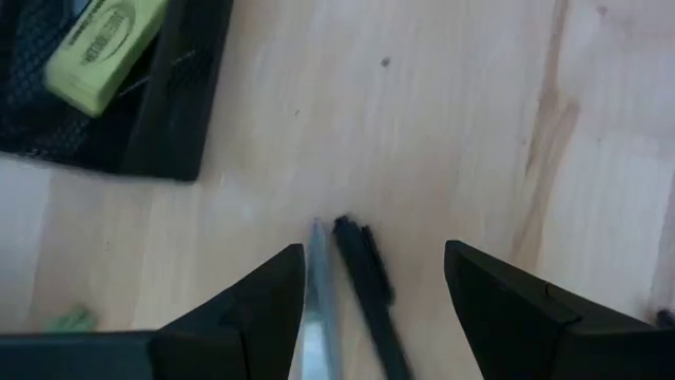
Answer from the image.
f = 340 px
Sideways, where's the black organizer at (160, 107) compared to the fingertips? -> Left 7.2 centimeters
Is the black organizer still farther away than 5 centimeters along the line the tool tip is pointing? Return a boolean. -> False
